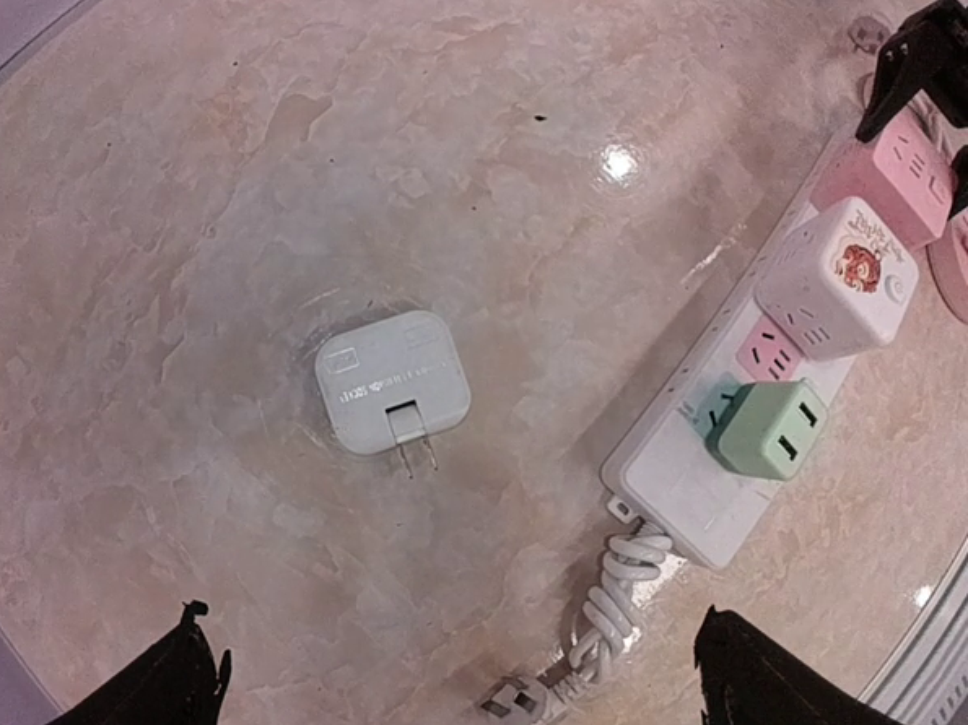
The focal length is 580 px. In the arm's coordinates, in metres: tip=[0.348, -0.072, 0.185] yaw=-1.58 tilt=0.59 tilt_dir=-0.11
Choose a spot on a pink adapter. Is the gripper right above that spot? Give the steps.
Pink adapter: at (900, 174)
Spot straight below the gripper: (430, 527)
Error right in the picture ≈ 0.239 m
Error up in the picture ≈ 0.161 m
Picture right, in the arm's axes = (cos(yaw), sin(yaw)) = (cos(-1.58), sin(-1.58)) = (-0.009, -1.000)
Picture up, in the arm's axes = (-sin(yaw), cos(yaw)) = (1.000, -0.009)
Move = error right × picture right + error up × picture up = 0.239 × (-0.009, -1.000) + 0.161 × (1.000, -0.009) = (0.159, -0.240) m
Goal = tip + move = (0.348, -0.072) + (0.159, -0.240) = (0.507, -0.312) m
Length of the move = √(0.159² + (-0.240)²) = 0.288 m
Lined up (within 0.02 m)? 0.288 ≥ 0.02, so no
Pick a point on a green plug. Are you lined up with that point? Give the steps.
Green plug: at (767, 431)
Spot straight below the gripper: (430, 527)
Error right in the picture ≈ 0.138 m
Error up in the picture ≈ 0.039 m
Picture right, in the arm's axes = (cos(yaw), sin(yaw)) = (cos(-1.58), sin(-1.58)) = (-0.009, -1.000)
Picture up, in the arm's axes = (-sin(yaw), cos(yaw)) = (1.000, -0.009)
Move = error right × picture right + error up × picture up = 0.138 × (-0.009, -1.000) + 0.039 × (1.000, -0.009) = (0.038, -0.138) m
Goal = tip + move = (0.348, -0.072) + (0.038, -0.138) = (0.386, -0.210) m
Length of the move = √(0.038² + (-0.138)²) = 0.143 m
Lined up (within 0.02 m)? 0.143 ≥ 0.02, so no
